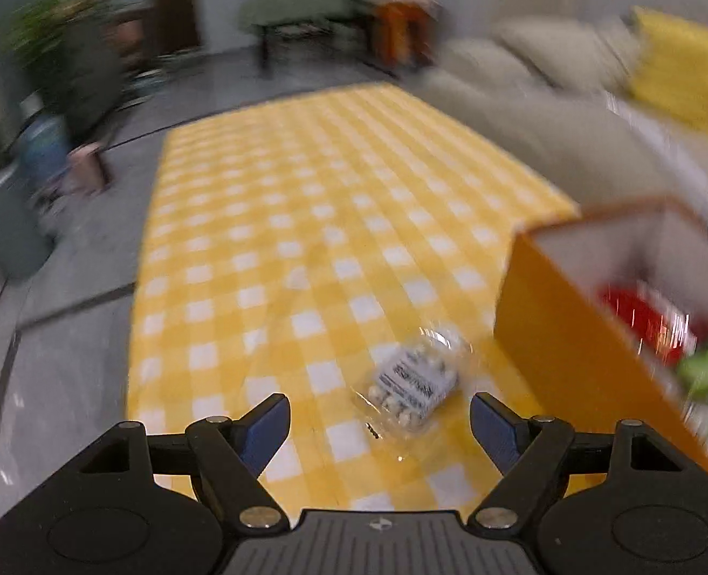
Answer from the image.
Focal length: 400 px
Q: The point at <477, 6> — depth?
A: Approximately 2.086 metres.
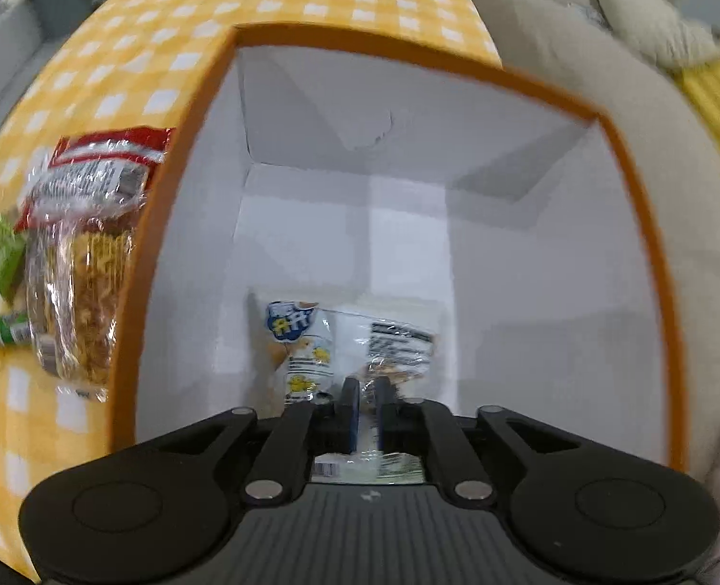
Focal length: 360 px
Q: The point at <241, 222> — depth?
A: Approximately 0.211 metres.
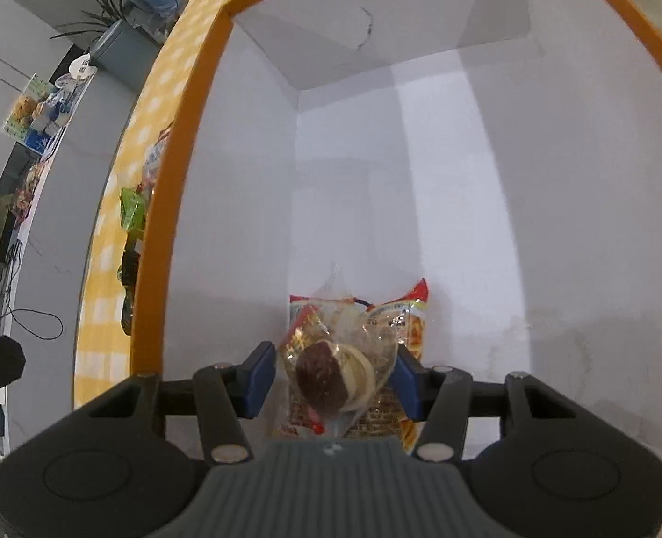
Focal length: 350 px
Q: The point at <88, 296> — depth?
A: Approximately 0.349 metres.
